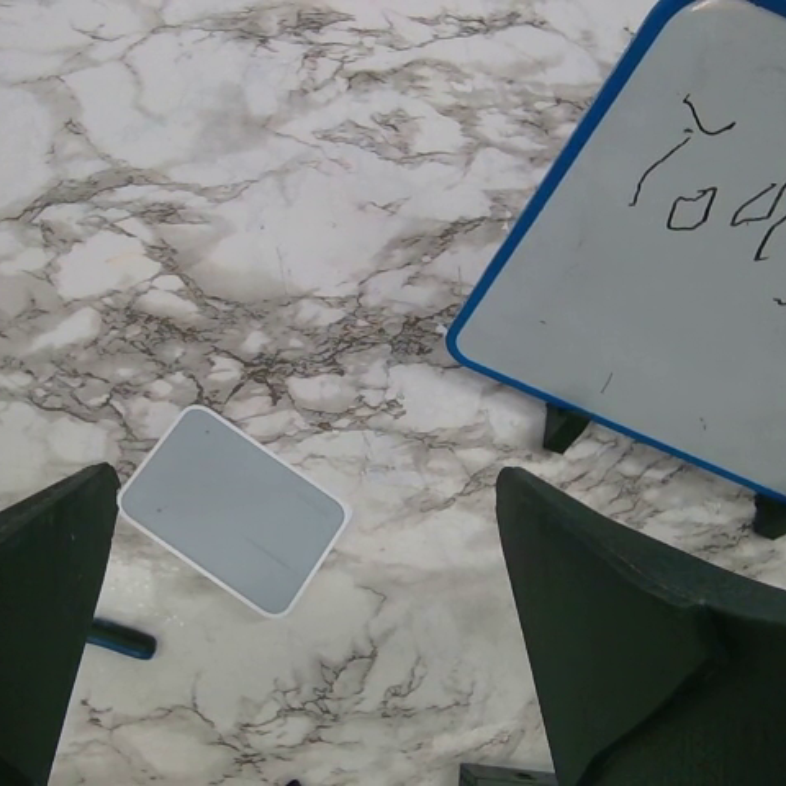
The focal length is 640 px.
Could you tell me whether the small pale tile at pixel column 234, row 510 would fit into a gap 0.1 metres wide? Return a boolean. True
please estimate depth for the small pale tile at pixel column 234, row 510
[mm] 323 millimetres
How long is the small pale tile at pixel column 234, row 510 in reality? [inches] 4.0 inches
